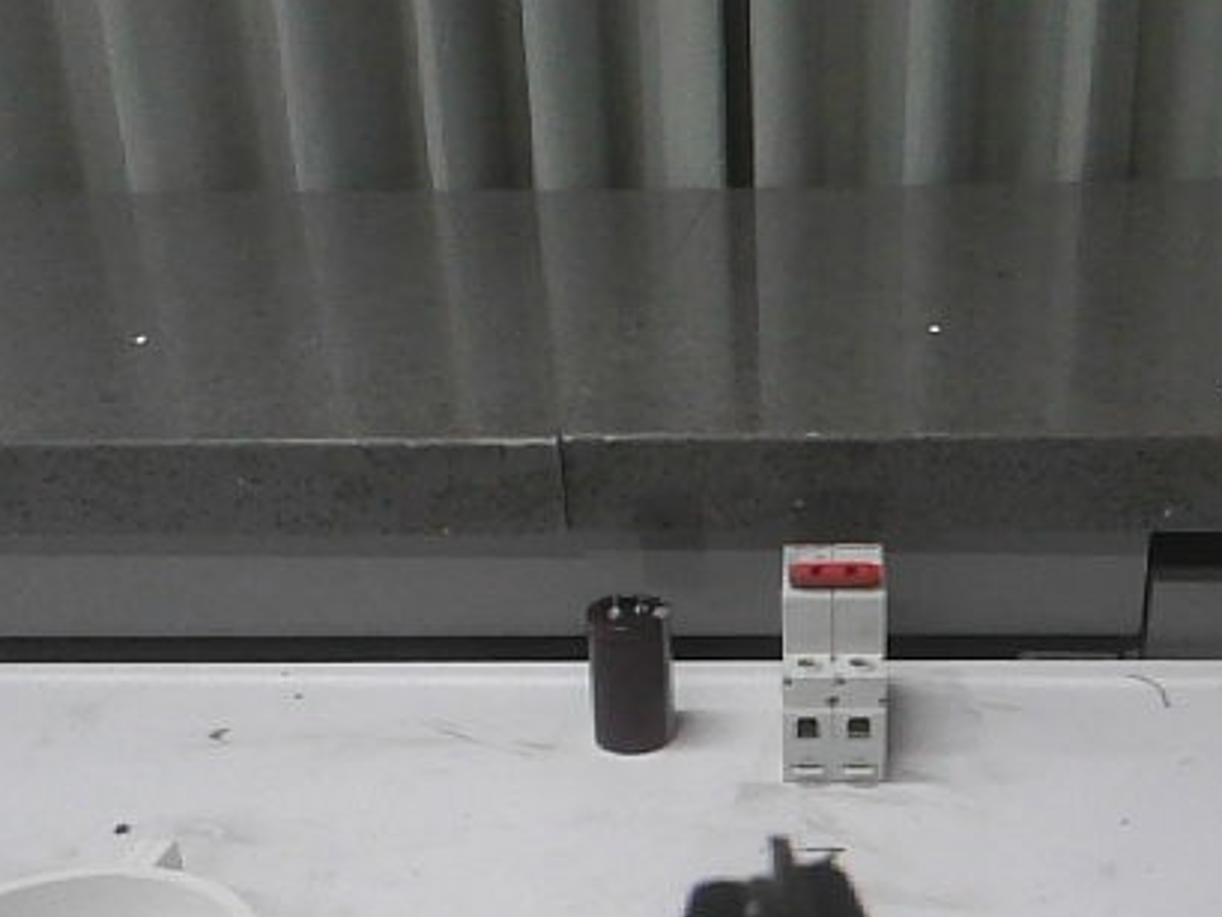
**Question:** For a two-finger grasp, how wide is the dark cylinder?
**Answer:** Approx. 3.0 cm.

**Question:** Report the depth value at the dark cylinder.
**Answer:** Approx. 51.7 cm.

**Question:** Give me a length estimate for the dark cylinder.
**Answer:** Approx. 5.7 cm.

